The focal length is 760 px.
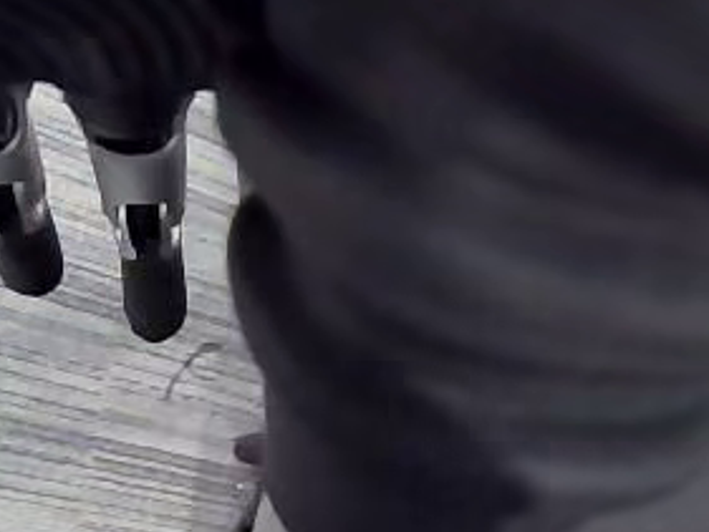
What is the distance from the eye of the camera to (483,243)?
6.6 centimetres

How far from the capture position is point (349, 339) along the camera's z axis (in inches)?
2.90

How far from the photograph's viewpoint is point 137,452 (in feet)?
1.866

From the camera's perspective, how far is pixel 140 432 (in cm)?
57.3

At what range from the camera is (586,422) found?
0.267 feet

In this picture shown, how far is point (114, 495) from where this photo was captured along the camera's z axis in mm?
553

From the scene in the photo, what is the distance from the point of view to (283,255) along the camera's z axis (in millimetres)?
76

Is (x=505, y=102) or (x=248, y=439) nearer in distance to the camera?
(x=505, y=102)

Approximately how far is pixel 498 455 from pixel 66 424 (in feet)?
1.732

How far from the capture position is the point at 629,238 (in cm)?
6.8

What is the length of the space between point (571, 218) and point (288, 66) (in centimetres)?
2.6

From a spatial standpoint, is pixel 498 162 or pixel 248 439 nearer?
pixel 498 162

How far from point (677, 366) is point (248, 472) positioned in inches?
22.53

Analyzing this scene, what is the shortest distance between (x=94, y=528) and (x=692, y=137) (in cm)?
56.6

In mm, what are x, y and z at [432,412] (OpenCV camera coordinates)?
(8, 15, 78)

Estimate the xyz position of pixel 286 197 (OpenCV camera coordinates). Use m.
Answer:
(-0.006, -0.006, 0.072)

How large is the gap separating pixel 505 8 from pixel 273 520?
0.066m

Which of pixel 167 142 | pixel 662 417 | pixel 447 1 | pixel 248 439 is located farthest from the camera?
pixel 248 439

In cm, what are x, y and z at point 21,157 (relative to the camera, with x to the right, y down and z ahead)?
(-6.4, -2.0, 14.7)

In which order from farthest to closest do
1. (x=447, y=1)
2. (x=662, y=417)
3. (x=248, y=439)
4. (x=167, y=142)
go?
(x=248, y=439), (x=167, y=142), (x=662, y=417), (x=447, y=1)

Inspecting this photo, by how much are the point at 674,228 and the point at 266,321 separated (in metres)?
0.038

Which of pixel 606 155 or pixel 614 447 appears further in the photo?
pixel 614 447

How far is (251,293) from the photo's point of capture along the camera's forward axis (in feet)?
0.271
